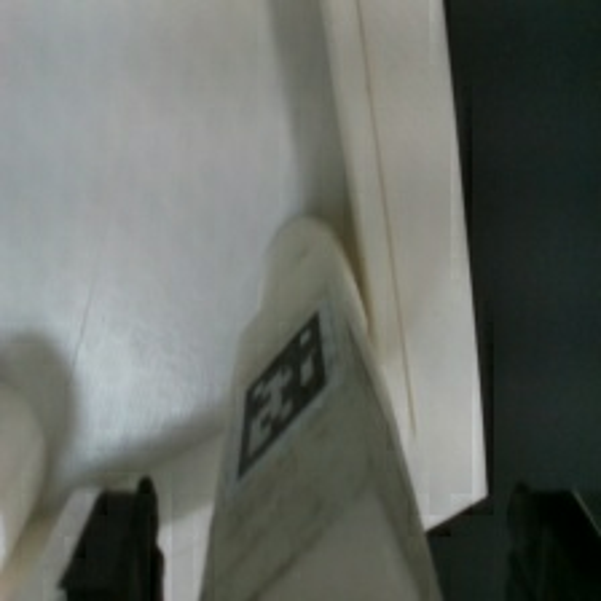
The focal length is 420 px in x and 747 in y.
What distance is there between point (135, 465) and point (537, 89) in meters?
0.157

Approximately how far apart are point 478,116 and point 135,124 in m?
0.111

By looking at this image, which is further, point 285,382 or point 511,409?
point 511,409

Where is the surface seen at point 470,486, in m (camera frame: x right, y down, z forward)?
(0.052, 0.034, 0.133)

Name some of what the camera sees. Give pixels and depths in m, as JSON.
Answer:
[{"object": "white square panel", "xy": [162, 189], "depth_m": 0.138}, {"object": "white leg", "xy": [317, 457], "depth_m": 0.066}]

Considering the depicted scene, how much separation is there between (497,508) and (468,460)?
49 millimetres

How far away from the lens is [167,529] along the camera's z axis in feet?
0.429

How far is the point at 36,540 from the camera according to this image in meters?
0.151

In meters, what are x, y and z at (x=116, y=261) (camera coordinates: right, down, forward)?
(-0.063, -0.006, 0.141)

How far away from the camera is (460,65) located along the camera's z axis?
0.450 ft

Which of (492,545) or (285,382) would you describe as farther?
(492,545)

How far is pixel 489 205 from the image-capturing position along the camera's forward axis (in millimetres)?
146

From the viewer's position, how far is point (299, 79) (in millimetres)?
133

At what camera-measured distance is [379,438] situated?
0.227 feet

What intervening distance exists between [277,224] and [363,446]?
8.6 centimetres

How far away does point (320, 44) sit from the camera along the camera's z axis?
13.1 centimetres

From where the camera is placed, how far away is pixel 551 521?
75 millimetres

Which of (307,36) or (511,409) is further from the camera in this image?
(511,409)
